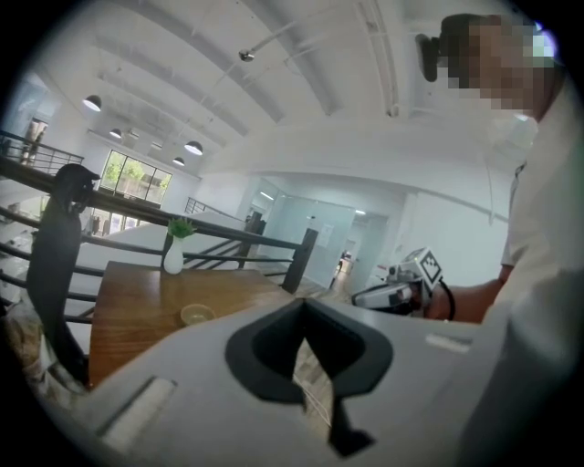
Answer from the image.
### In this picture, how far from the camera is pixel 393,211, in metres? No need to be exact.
3.38 metres, roughly.

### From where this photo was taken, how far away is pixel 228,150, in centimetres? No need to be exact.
I'd say 453 centimetres.

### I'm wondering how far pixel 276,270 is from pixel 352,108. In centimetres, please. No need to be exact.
It's about 439 centimetres.

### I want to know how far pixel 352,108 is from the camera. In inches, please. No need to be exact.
It's roughly 84 inches from the lens.

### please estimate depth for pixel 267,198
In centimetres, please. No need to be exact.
About 478 centimetres.

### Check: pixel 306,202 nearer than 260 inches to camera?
yes

